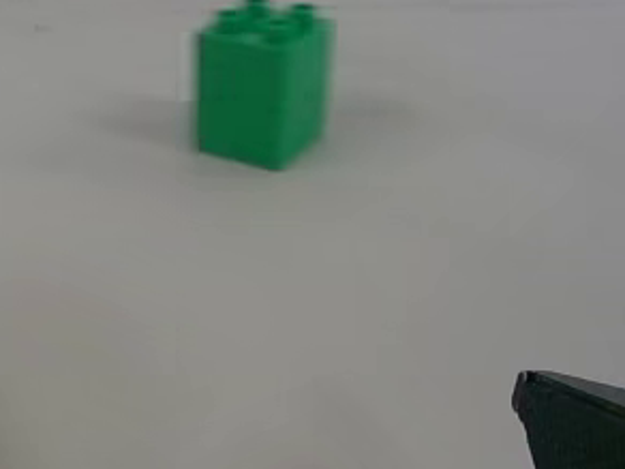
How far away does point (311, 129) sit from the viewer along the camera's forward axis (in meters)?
0.258

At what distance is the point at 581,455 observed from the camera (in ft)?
0.302

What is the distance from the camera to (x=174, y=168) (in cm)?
23.9

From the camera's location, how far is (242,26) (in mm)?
247

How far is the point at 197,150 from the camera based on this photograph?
0.249 metres

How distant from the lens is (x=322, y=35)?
0.254m

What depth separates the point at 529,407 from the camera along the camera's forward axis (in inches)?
4.15

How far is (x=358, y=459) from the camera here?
0.145 metres
